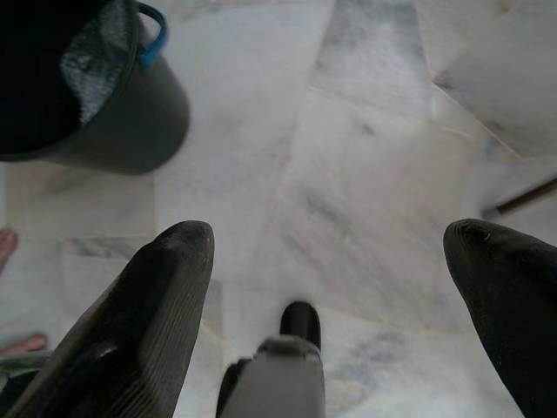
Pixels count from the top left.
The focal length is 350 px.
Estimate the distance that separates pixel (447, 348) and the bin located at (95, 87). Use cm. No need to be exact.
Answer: 76 centimetres
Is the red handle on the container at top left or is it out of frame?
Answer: The handle is blue, and it's in frame
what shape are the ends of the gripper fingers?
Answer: Tapered with rounded tips
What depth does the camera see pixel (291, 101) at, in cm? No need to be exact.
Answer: 66 centimetres
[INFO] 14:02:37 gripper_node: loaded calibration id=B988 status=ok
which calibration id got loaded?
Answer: B988
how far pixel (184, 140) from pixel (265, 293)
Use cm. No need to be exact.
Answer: 33 centimetres
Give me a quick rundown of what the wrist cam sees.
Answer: The camera looks down at a pale marble-look tiled floor between two dark gripper fingers. A dark bucket-like container with a blue handle sits at the upper left, and part of someone's bare feet shows at the left edge. A thin dark rod pokes in from the right.
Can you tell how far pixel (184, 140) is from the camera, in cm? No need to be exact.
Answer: 68 centimetres
